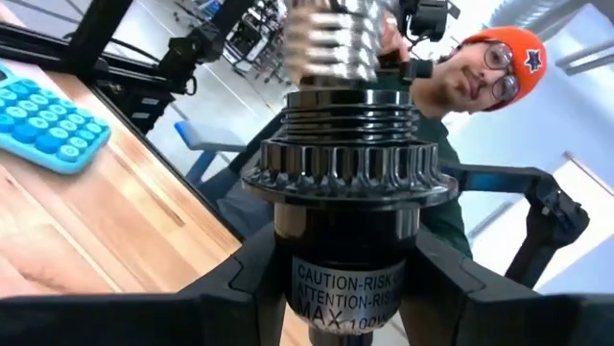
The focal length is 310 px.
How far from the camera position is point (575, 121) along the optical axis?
2667 millimetres

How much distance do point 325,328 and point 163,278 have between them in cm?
30.4

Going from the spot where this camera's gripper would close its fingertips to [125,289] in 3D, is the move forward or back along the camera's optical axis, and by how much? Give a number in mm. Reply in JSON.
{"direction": "forward", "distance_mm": 177}

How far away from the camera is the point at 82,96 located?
46.8cm

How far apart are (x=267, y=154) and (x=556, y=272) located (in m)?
3.431

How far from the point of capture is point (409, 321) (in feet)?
0.267

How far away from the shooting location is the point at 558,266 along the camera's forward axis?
262.9cm

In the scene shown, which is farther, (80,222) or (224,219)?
(224,219)

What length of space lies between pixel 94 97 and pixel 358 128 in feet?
1.831

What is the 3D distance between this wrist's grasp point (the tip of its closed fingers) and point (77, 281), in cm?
26.8

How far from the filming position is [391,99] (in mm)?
71

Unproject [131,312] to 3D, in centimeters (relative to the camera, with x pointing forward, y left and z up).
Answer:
(3.5, 2.0, -1.6)

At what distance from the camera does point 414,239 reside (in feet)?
0.265

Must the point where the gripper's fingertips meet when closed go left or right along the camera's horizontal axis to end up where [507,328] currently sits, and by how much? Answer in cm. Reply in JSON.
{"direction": "right", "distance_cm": 2.0}

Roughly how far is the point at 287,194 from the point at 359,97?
0.027 metres

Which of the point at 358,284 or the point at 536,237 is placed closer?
the point at 358,284

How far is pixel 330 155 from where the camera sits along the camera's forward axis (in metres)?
0.068

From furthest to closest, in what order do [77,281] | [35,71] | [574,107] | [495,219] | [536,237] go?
1. [574,107]
2. [495,219]
3. [536,237]
4. [35,71]
5. [77,281]

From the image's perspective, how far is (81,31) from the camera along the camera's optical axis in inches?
18.32

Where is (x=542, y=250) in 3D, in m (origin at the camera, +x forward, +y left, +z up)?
(0.470, -0.356, -0.114)

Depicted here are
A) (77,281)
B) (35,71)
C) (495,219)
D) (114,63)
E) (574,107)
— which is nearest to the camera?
(77,281)

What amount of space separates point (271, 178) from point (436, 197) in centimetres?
3.8

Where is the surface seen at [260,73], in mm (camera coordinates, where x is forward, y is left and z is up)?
(4614, 732, 1518)

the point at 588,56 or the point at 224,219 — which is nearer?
the point at 224,219

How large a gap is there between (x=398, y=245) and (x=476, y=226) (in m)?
2.705

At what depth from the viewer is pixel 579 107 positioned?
2653 millimetres

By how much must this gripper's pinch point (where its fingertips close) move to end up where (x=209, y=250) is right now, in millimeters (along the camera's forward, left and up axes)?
(302, 143, -80)
